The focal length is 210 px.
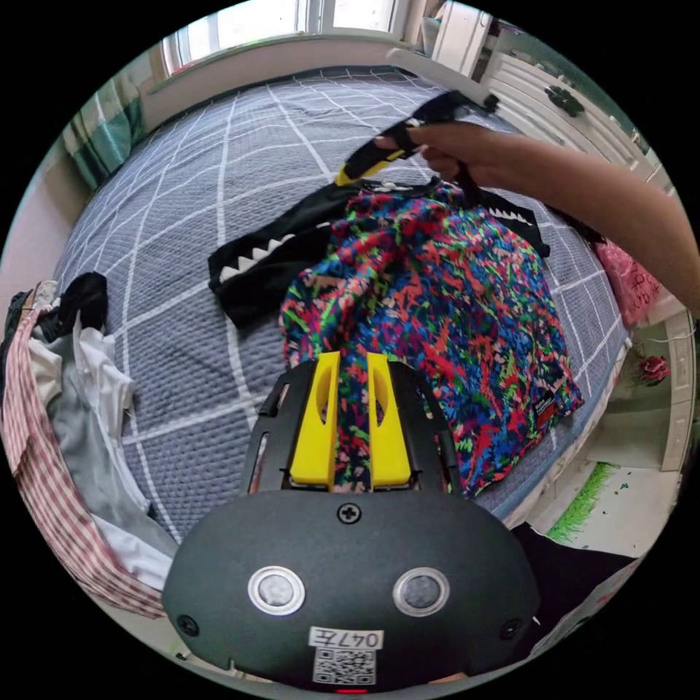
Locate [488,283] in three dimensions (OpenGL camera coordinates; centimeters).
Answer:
(17.7, 9.3, -22.2)

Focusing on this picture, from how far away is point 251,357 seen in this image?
0.599ft

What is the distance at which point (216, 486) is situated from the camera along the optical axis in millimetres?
150

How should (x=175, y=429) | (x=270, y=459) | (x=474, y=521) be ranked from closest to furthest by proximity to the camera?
(x=474, y=521), (x=270, y=459), (x=175, y=429)

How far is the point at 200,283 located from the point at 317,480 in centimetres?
24.9

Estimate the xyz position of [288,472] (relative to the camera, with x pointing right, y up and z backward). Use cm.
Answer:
(-2.3, -4.1, -6.3)

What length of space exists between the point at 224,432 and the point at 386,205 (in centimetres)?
31.8

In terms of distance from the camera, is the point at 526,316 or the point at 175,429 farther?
the point at 526,316

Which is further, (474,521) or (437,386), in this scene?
(437,386)

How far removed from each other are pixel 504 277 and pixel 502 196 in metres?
0.250

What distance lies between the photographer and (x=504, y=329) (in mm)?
209

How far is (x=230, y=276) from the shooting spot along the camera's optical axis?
7.25 inches

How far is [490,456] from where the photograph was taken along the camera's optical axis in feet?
0.551

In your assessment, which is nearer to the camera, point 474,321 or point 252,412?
point 252,412

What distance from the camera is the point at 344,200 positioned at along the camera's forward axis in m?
0.214

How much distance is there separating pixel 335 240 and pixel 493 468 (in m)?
0.298

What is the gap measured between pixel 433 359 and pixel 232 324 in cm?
20.6

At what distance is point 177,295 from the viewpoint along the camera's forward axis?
19.0cm

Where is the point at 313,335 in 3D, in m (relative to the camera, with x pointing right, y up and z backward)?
(-0.035, 0.018, -0.185)

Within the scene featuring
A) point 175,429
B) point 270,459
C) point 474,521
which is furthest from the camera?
point 175,429

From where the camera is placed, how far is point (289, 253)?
196 mm

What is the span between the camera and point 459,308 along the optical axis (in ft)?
0.688

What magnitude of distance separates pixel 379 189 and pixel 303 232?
0.140 meters
